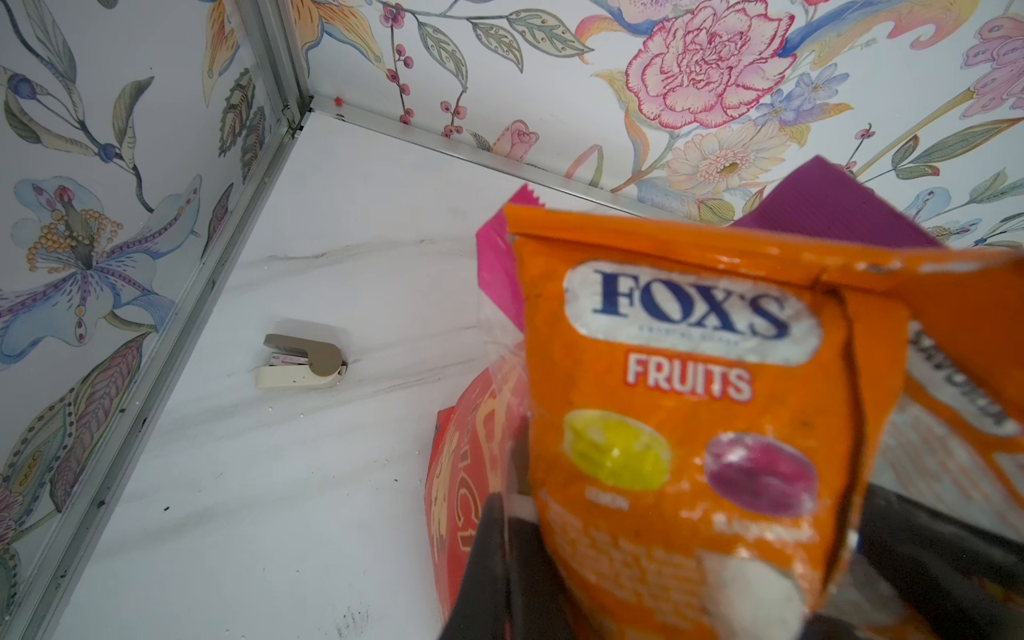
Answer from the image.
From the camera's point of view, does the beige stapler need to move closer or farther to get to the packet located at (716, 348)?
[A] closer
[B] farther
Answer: [A]
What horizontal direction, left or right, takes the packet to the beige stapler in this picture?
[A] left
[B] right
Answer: [A]
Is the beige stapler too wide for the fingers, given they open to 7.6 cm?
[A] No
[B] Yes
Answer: [A]
